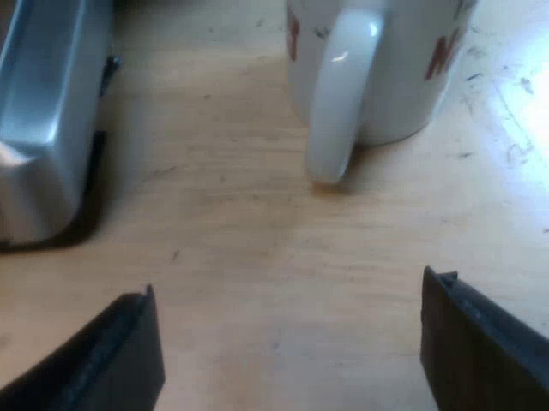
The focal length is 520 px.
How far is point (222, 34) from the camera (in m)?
0.30
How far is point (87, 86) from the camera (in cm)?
23.8
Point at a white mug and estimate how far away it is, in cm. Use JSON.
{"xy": [371, 62], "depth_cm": 17.9}
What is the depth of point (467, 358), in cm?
9.5
